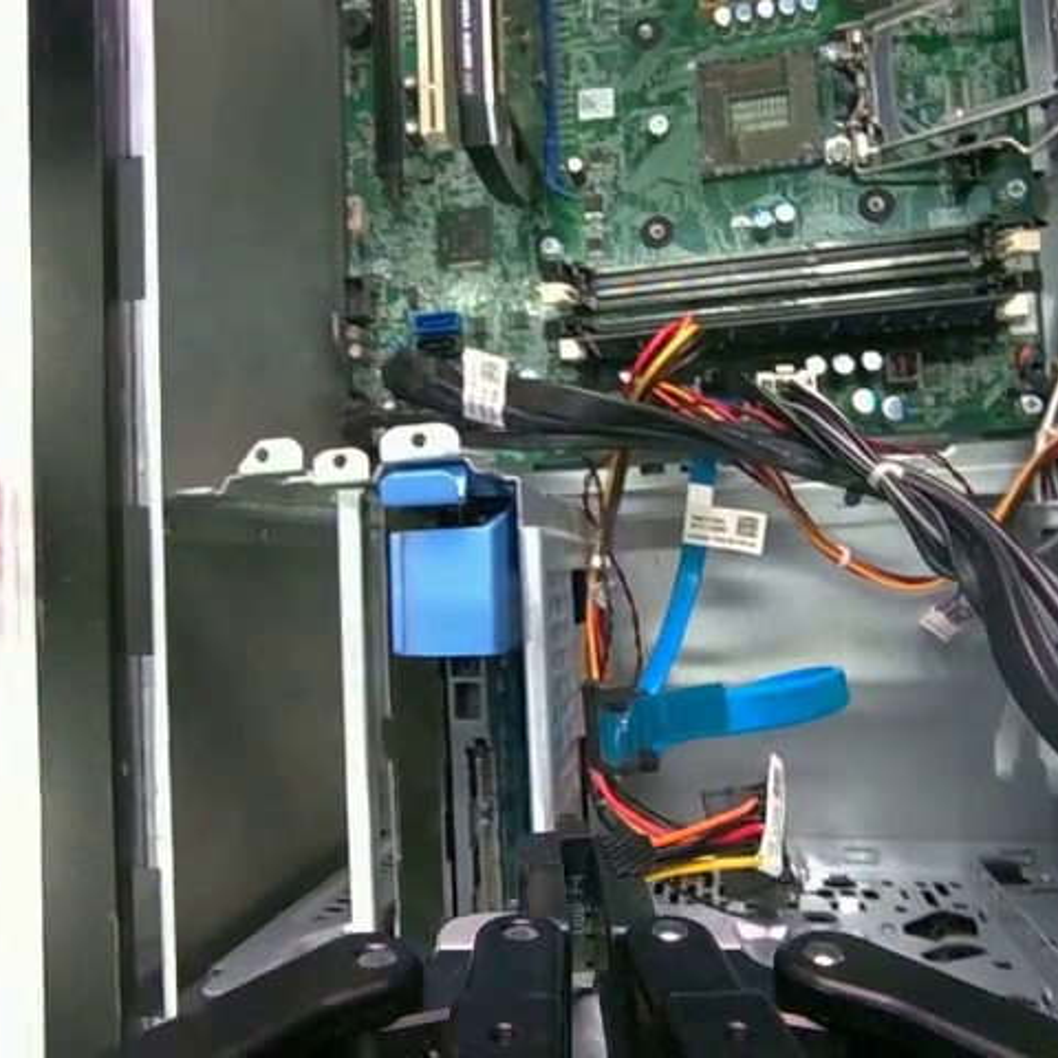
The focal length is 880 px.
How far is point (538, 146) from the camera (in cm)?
30.1
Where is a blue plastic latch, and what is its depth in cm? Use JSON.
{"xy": [713, 710], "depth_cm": 21.5}
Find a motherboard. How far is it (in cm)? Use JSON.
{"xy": [801, 175], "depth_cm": 30.4}
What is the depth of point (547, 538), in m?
0.204
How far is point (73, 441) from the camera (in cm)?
18.2
